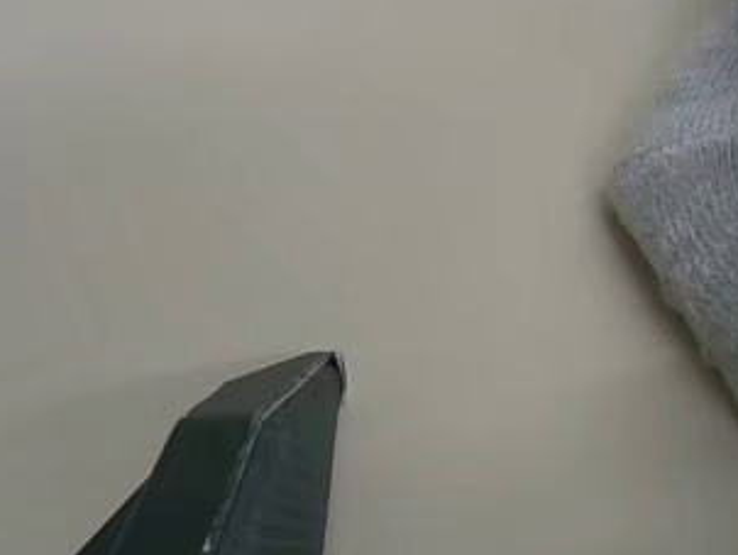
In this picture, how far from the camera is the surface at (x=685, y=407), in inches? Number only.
4.0
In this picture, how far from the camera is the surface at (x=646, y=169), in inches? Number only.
4.0
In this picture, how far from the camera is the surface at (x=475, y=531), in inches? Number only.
3.9
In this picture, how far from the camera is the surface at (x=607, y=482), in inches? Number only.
3.9
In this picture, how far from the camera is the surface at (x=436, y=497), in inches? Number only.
3.9
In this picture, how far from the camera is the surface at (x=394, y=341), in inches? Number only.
4.1
